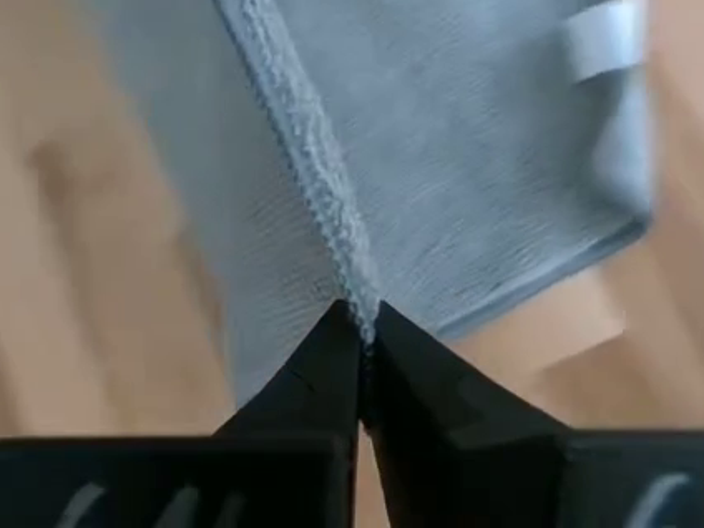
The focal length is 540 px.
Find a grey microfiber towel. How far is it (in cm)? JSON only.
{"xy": [382, 77], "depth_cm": 20.2}
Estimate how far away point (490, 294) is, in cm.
18.5
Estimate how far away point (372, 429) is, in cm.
9.0
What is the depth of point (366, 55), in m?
0.20
